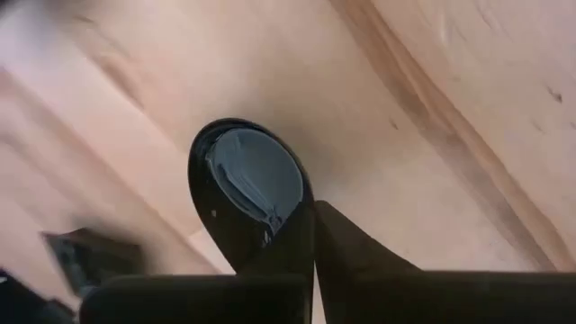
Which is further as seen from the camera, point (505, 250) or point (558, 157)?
point (505, 250)

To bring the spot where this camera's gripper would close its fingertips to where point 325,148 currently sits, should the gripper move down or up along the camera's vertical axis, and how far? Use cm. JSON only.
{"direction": "up", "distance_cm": 2.5}

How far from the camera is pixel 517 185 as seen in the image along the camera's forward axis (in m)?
0.10

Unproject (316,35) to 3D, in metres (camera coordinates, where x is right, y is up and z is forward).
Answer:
(0.010, 0.042, 0.094)

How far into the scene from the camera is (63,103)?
5.51 inches

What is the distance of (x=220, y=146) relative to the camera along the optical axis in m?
0.12

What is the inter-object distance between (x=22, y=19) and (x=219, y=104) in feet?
0.30

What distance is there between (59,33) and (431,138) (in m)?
0.15

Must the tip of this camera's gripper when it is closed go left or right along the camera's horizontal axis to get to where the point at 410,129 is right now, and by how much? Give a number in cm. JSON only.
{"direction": "right", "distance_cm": 3.2}

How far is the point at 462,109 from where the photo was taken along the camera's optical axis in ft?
0.30

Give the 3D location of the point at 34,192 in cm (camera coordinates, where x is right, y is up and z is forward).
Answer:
(-16.1, -1.8, 18.4)

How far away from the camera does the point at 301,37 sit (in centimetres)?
9.6

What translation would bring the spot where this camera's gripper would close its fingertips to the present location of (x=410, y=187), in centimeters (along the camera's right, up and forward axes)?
(3.7, 1.0, 0.2)

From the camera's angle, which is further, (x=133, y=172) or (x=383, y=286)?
(x=133, y=172)

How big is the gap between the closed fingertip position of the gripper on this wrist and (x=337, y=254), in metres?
0.04

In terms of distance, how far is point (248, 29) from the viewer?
99 millimetres

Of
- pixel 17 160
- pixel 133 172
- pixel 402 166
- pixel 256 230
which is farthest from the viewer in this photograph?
pixel 17 160

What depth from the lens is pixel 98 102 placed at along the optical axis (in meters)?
0.13

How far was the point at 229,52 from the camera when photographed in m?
0.10

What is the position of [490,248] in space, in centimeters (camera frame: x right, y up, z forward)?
(8.1, -3.4, 11.5)

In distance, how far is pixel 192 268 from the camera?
0.581ft

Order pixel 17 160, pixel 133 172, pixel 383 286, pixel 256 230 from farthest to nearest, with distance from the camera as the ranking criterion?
1. pixel 17 160
2. pixel 133 172
3. pixel 256 230
4. pixel 383 286

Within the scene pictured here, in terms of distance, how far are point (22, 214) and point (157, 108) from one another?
15.9 centimetres

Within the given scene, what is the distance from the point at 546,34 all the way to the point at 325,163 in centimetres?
7.5

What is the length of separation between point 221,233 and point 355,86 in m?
0.09

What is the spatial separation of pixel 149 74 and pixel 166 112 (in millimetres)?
16

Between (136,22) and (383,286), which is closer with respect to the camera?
(383,286)
